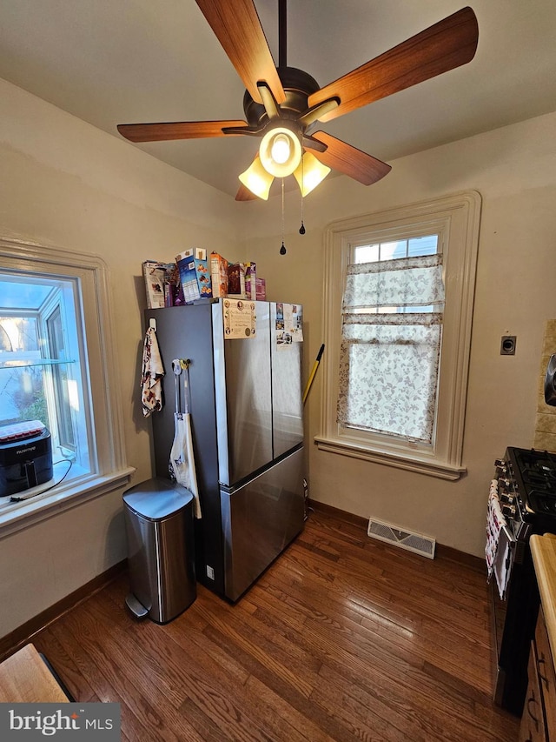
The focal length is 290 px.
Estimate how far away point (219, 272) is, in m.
1.61
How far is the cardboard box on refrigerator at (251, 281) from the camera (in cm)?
177.4
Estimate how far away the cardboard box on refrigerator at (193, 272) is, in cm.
159.6
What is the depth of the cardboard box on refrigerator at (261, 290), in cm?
189.6
